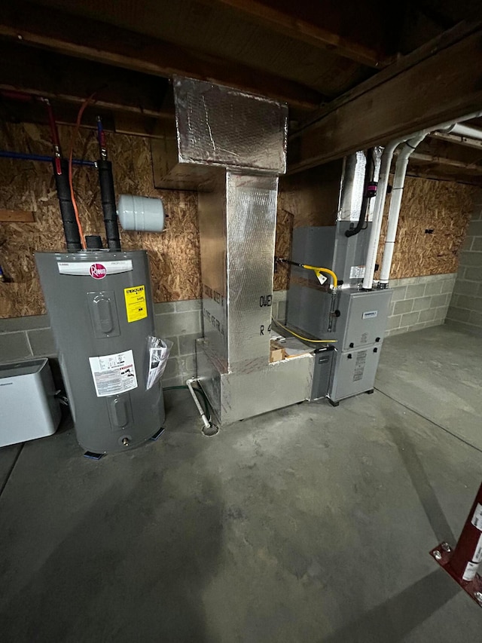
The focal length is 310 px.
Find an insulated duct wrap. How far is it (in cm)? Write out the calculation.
Pixel: (237, 246)
Endpoints: (222, 87), (249, 415)
Size in pixels = √((249 - 222)² + (415 - 87)²) = 329 px
Physical size ≈ 211.7 cm
Distance from the camera = focal length · physical size / size in pixels = 310 · 211.7 / 329 = 199.5 cm
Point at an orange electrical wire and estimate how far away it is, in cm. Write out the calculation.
Pixel: (70, 167)
Endpoints: (82, 247), (86, 98)
Size in pixels = √((86 - 82)² + (247 - 98)²) = 149 px
Physical size ≈ 84.9 cm
Distance from the camera = focal length · physical size / size in pixels = 310 · 84.9 / 149 = 176.6 cm
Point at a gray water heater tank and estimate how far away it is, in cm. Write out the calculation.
Pixel: (103, 344)
Endpoints: (88, 252), (123, 449)
Size in pixels = √((123 - 88)² + (449 - 252)²) = 200 px
Physical size ≈ 120.2 cm
Distance from the camera = focal length · physical size / size in pixels = 310 · 120.2 / 200 = 186.3 cm
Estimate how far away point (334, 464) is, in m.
2.034
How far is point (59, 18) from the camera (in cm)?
136.6
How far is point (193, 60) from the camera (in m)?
1.588
